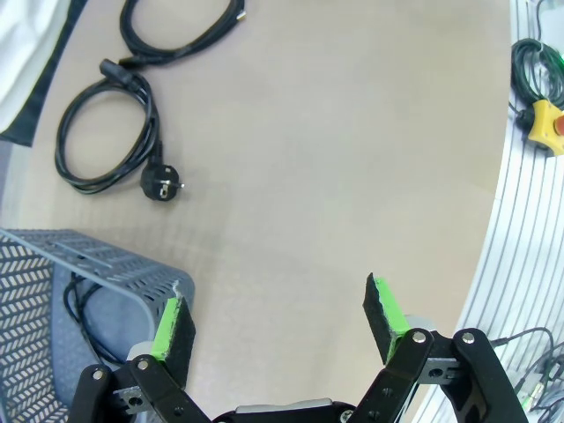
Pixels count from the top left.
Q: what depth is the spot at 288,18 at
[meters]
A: Approx. 0.321 meters
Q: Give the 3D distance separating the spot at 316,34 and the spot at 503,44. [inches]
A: Approx. 10.0 inches
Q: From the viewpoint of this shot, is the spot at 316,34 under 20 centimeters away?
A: No
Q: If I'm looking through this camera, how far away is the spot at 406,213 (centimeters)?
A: Approx. 32.1 centimeters
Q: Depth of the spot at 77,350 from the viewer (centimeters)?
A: Approx. 34.6 centimeters
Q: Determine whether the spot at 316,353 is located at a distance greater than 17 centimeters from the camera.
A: Yes
